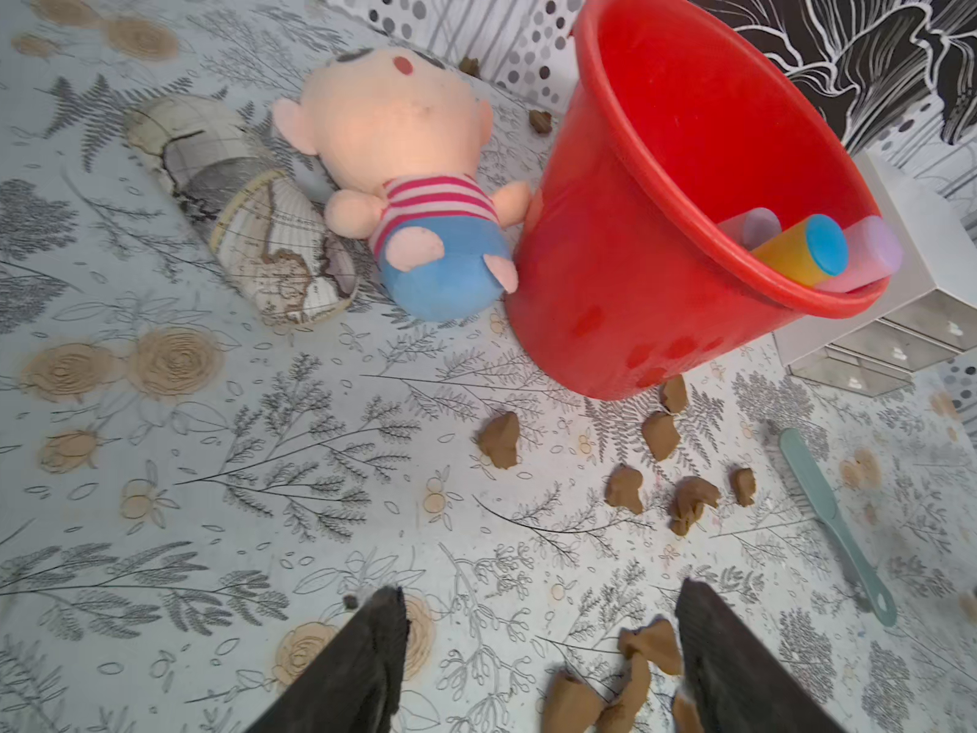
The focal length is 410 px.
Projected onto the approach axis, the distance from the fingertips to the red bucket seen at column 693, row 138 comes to 28.4 cm.
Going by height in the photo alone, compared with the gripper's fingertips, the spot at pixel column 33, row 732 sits lower.
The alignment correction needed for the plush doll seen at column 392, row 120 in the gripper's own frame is 8.2 cm to the left and 10.0 cm up.
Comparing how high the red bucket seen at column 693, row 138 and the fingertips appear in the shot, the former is higher.
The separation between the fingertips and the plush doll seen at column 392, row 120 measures 24.6 cm.
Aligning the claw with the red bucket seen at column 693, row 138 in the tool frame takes 11.8 cm to the right and 9.2 cm up.
